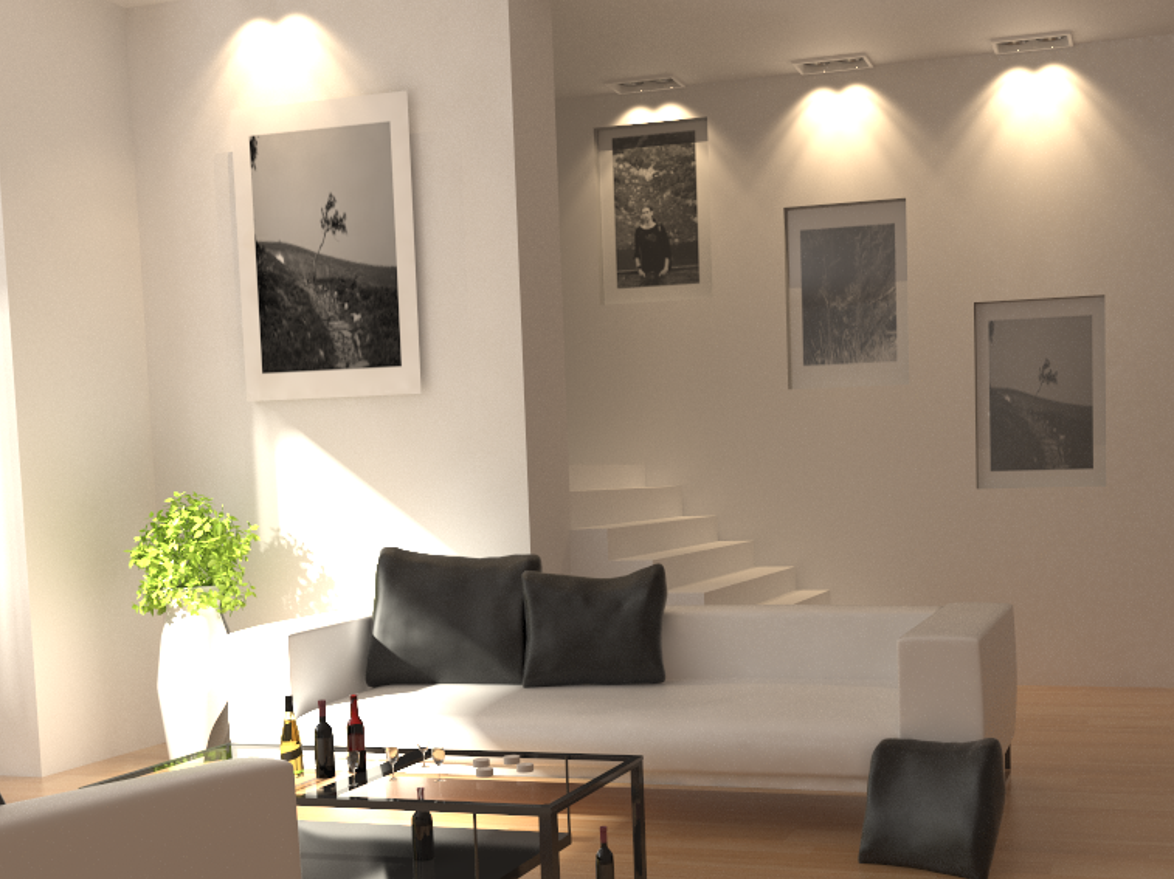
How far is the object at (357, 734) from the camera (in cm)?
432.4
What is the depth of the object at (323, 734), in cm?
424.9
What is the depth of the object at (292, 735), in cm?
427.2
